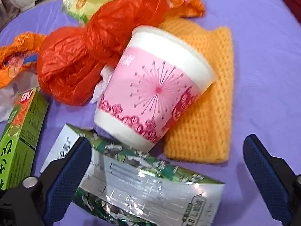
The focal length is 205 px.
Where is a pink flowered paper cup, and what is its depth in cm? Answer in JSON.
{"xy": [154, 89], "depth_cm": 14.2}
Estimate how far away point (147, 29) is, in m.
0.158
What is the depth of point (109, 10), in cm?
17.5
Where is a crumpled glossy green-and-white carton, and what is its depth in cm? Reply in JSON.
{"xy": [147, 199], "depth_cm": 10.4}
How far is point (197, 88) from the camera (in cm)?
15.3
